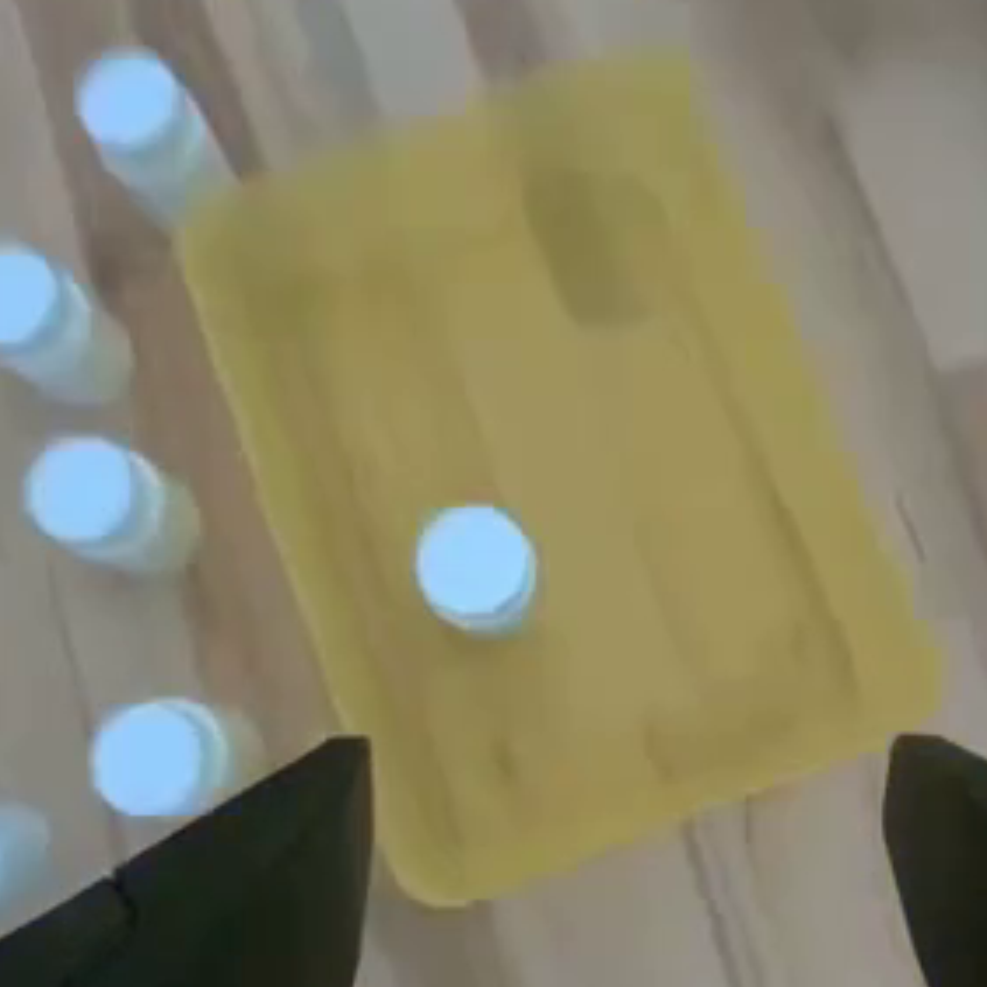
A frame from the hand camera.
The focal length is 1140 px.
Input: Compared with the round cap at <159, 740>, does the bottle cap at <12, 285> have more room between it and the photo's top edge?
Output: no
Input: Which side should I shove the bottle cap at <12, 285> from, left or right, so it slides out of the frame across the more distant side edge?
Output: left
